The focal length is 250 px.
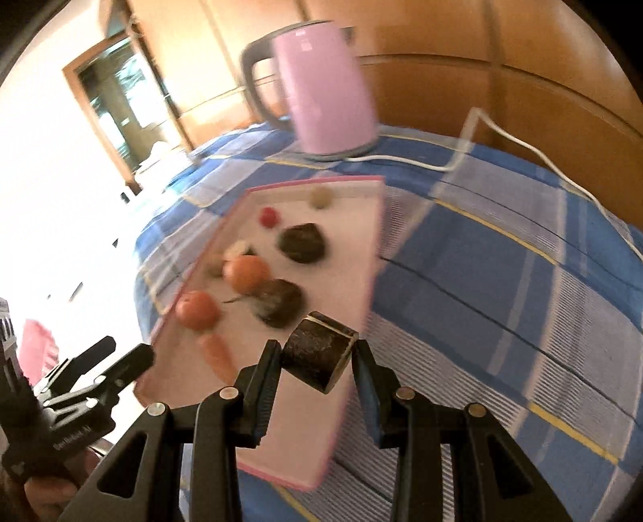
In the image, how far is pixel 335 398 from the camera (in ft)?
0.522

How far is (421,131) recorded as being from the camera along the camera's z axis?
1.233 ft

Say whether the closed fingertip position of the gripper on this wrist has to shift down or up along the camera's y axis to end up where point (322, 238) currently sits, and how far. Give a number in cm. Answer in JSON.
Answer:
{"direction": "up", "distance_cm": 7.6}

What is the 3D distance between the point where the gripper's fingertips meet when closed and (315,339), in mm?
24

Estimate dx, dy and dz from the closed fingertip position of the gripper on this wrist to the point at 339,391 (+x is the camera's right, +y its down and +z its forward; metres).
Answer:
(0.015, 0.042, 0.032)

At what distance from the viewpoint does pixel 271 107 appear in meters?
0.645

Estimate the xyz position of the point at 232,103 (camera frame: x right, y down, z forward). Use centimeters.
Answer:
(-31.8, -67.5, 72.8)

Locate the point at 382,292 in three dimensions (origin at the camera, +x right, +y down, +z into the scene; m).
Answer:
(0.057, 0.010, 0.206)

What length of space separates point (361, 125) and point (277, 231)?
221 millimetres

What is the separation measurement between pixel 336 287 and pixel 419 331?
0.081 meters

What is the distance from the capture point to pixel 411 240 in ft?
0.758

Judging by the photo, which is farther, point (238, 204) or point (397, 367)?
point (238, 204)

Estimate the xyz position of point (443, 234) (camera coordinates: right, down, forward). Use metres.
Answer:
(0.130, -0.047, 0.227)

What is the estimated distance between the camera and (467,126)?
319mm

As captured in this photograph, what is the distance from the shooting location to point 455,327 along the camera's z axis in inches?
6.74

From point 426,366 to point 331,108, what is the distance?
0.355 m

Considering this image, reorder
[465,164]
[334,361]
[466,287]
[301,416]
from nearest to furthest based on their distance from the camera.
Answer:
[334,361]
[301,416]
[466,287]
[465,164]

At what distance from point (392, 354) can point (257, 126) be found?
2.745 feet

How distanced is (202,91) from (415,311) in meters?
1.186

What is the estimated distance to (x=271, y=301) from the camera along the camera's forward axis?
0.638ft

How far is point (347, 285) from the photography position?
214mm

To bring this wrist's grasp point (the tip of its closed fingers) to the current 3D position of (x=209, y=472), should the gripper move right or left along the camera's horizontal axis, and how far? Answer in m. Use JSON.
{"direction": "left", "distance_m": 0.026}

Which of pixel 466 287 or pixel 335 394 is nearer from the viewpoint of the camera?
pixel 335 394

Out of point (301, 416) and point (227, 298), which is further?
point (227, 298)

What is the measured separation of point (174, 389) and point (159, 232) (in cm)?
34.6

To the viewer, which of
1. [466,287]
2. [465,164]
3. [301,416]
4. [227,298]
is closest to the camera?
[301,416]

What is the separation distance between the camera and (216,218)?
1.211 feet
